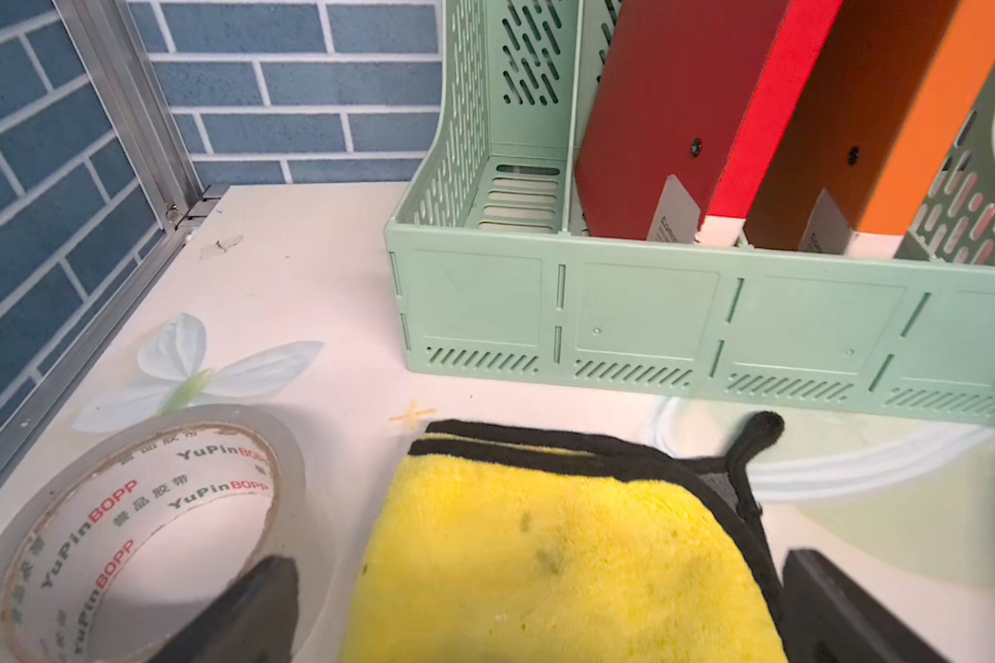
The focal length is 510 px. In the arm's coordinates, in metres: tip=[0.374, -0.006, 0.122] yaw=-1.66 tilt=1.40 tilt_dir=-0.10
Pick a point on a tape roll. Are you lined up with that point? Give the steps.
Tape roll: pixel (130, 541)
Going straight down, the gripper lands: below the image
Offset right in the image ≈ -0.160 m
Offset up in the image ≈ 0.054 m
Image right, in the arm's axes = (cos(yaw), sin(yaw)) = (cos(-1.66), sin(-1.66)) = (-0.089, -0.996)
Image up, in the arm's axes = (-sin(yaw), cos(yaw)) = (0.996, -0.089)
Move = offset right · image right + offset up · image up = -0.160 · (-0.089, -0.996) + 0.054 · (0.996, -0.089) = (0.068, 0.155) m
New position = tip + move = (0.374, -0.006) + (0.068, 0.155) = (0.442, 0.149) m
Length of the move = √(0.068² + 0.155²) = 0.169 m
Lined up (within 0.02 m)? 0.169 ≥ 0.02, so no
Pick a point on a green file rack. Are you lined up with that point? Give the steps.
Green file rack: pixel (772, 322)
Going straight down, the gripper lands: below the image
Offset right in the image ≈ 0.110 m
Offset up in the image ≈ 0.128 m
Image right, in the arm's axes = (cos(yaw), sin(yaw)) = (cos(-1.66), sin(-1.66)) = (-0.089, -0.996)
Image up, in the arm's axes = (-sin(yaw), cos(yaw)) = (0.996, -0.089)
Move = offset right · image right + offset up · image up = 0.110 · (-0.089, -0.996) + 0.128 · (0.996, -0.089) = (0.118, -0.121) m
New position = tip + move = (0.374, -0.006) + (0.118, -0.121) = (0.492, -0.127) m
Length of the move = √(0.118² + (-0.121)²) = 0.169 m
Lined up (within 0.02 m)? 0.169 ≥ 0.02, so no
